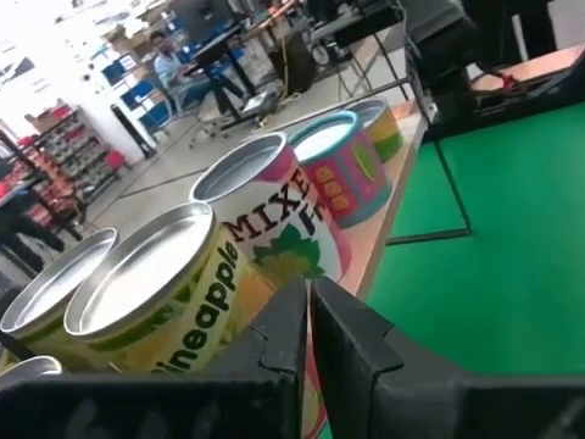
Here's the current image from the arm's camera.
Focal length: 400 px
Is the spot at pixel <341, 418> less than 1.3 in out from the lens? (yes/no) No.
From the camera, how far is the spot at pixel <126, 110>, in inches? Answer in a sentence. The range from the camera to the spot at pixel <126, 110> is 189.0 in.
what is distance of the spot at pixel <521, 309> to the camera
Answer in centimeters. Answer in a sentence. The spot at pixel <521, 309> has a depth from the camera of 32.8 cm.
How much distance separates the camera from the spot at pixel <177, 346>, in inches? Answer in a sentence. The distance from the camera to the spot at pixel <177, 346> is 5.1 in.
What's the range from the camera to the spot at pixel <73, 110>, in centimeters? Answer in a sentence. The spot at pixel <73, 110> has a depth from the camera of 453.5 cm.
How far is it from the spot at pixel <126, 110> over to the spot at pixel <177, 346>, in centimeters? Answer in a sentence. The distance of the spot at pixel <126, 110> from the spot at pixel <177, 346> is about 528.3 cm.
